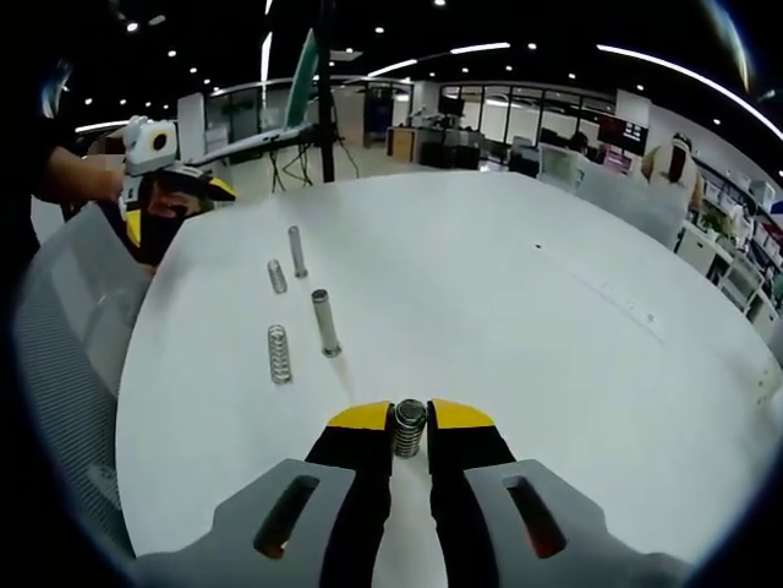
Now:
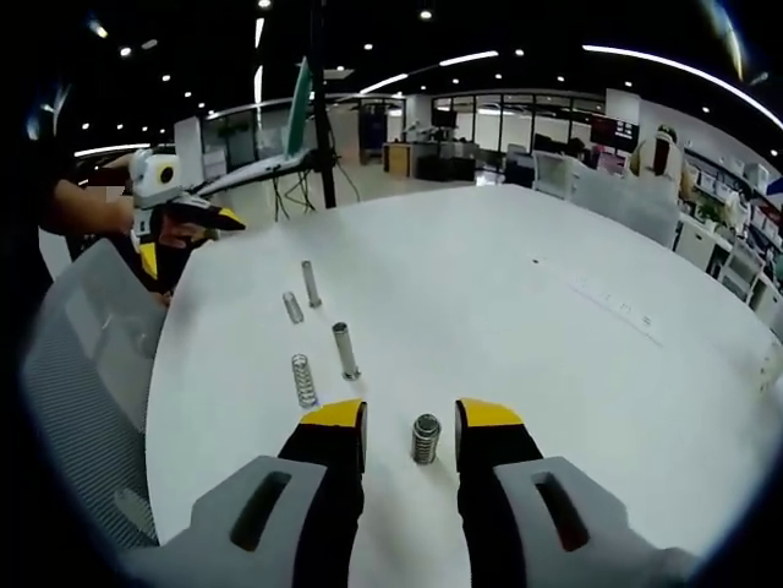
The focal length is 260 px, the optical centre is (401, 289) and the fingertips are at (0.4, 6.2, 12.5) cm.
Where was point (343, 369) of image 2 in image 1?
[322, 343]
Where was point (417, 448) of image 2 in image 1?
[399, 439]
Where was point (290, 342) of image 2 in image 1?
[270, 312]
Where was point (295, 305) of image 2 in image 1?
[279, 274]
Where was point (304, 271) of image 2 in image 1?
[290, 238]
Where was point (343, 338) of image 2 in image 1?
[322, 307]
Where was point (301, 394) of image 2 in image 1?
[274, 368]
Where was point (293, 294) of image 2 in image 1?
[278, 263]
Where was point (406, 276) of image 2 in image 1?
[401, 251]
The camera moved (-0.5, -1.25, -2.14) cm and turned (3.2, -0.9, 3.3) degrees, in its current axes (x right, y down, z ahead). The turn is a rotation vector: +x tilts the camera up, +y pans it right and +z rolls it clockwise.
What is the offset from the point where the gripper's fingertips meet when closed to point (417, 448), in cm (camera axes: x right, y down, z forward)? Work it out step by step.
In image 1: (399, 439)
Lens distortion: too large to triangulate
Estimated depth ≈ 13.9 cm
Right of the camera ≈ 1.0 cm
Down from the camera ≈ 9.9 cm
Offset = (right, down, depth) - fingertips = (1.0, 9.9, 13.9) - (0.4, 6.2, 12.5) = (0.6, 3.7, 1.4) cm
Is that point where the fingertips would close? no
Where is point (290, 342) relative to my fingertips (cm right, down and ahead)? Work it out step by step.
In image 1: (270, 312)
Lens distortion: too large to triangulate
Estimated depth ≈ 25.6 cm
Right of the camera ≈ -11.9 cm
Down from the camera ≈ 5.7 cm
Offset = (right, down, depth) - fingertips = (-11.9, 5.7, 25.6) - (0.4, 6.2, 12.5) = (-12.3, -0.5, 13.1) cm
Is that point where the fingertips would close? no
